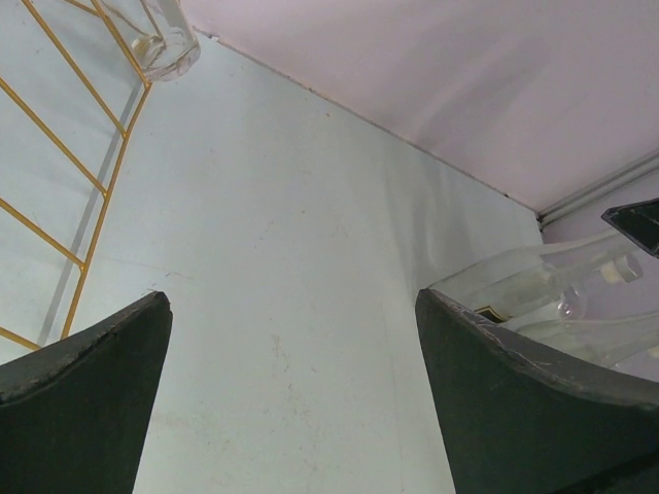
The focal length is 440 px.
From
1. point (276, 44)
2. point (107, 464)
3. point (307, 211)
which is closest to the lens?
point (107, 464)

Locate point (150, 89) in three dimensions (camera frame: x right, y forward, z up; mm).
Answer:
(-226, 542, 200)

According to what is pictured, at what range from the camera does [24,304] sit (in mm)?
360

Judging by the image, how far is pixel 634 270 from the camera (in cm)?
53.4

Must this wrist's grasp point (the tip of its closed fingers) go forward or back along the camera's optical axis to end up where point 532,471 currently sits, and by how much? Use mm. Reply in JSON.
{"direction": "back", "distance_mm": 69}

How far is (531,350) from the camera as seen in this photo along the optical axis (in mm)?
96

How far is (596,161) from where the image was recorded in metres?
0.904

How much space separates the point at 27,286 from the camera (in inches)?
14.46

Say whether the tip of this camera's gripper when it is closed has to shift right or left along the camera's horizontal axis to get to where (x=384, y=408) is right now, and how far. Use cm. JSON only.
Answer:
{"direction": "right", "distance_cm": 7.9}

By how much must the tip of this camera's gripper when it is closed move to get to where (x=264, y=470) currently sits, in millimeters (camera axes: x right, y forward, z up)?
(-49, 270, -197)

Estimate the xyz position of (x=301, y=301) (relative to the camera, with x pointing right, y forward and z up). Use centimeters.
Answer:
(-3.5, 53.2, -6.5)

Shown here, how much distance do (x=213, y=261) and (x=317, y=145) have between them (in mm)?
281

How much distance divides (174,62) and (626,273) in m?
0.586

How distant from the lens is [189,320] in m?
0.441

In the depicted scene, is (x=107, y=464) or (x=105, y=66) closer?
(x=107, y=464)

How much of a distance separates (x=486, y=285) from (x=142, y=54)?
516 millimetres

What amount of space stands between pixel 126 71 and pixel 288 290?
0.340m

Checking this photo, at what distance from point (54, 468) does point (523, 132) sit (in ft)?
2.956

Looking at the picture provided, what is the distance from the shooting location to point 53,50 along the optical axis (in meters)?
0.484

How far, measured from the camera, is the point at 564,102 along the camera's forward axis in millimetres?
784

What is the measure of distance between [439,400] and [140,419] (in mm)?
84

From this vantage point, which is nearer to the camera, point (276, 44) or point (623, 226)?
point (623, 226)

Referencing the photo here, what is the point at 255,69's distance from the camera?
677 mm

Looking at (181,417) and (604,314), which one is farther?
(604,314)

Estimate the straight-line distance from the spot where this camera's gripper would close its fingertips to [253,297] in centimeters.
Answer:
35.7

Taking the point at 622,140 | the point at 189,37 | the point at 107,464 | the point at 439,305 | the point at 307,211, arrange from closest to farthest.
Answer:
the point at 107,464
the point at 439,305
the point at 189,37
the point at 307,211
the point at 622,140

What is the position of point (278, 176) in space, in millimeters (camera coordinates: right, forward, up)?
(-71, 603, 96)
